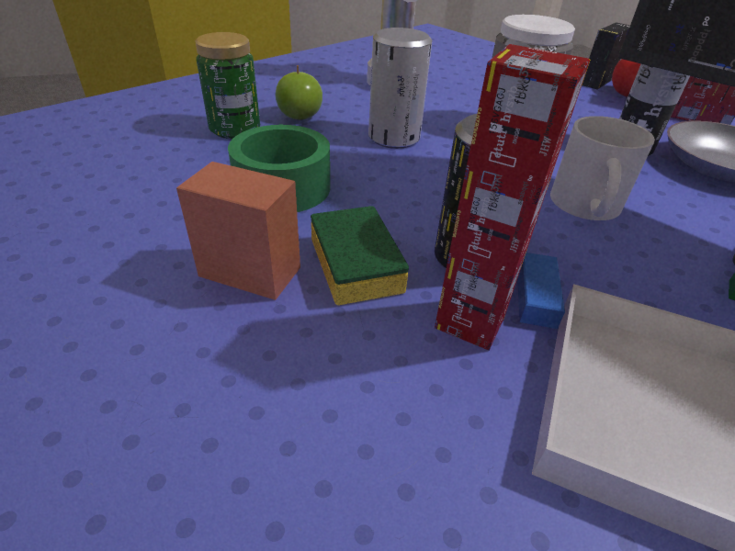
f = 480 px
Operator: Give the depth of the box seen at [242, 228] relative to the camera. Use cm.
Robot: 33.8 cm
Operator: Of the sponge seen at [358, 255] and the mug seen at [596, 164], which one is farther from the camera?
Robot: the mug
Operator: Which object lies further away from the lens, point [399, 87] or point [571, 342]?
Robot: point [399, 87]
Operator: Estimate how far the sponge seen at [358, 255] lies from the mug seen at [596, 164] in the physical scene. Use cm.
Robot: 25.1 cm
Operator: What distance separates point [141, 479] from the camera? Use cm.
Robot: 26.4 cm
